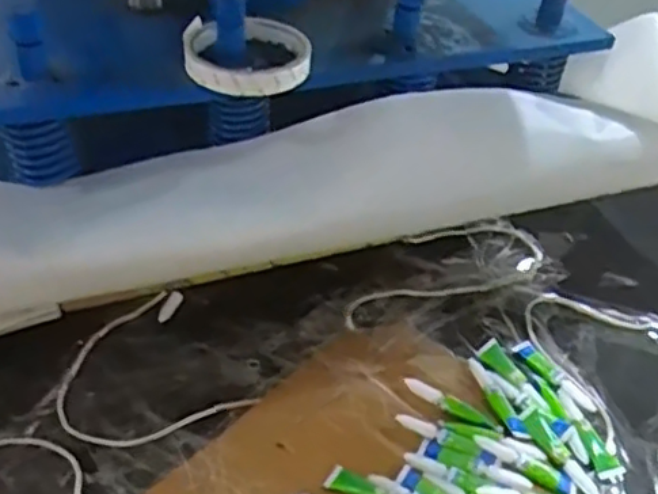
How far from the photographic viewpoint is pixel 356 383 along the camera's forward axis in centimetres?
62.9

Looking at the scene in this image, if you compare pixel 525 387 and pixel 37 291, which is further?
pixel 525 387

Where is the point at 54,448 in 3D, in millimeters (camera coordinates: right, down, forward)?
(-206, 151, 580)

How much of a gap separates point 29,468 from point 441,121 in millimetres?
391

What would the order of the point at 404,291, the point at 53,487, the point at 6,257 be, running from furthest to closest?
1. the point at 404,291
2. the point at 53,487
3. the point at 6,257

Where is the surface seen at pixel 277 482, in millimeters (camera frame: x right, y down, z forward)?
(-37, 170, 564)

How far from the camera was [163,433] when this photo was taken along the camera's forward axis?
1.928 feet

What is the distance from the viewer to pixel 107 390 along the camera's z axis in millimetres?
617

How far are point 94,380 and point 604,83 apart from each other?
0.480m

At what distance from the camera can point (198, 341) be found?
2.165 feet

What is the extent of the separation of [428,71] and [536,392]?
0.270 m

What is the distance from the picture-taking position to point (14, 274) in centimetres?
49.9

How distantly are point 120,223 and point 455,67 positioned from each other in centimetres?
28.2

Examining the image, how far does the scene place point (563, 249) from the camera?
2.607ft

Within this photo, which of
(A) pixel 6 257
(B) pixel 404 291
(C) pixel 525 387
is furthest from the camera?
(B) pixel 404 291

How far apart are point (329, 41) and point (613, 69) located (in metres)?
0.241

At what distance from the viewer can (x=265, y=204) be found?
550 mm

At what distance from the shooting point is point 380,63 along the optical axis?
0.582m

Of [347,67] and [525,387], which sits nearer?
[347,67]

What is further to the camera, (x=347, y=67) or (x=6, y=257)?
(x=347, y=67)

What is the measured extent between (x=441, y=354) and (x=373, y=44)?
10.24 inches

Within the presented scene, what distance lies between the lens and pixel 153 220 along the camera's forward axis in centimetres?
52.3

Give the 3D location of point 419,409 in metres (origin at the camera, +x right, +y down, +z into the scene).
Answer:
(0.071, 0.127, 0.617)
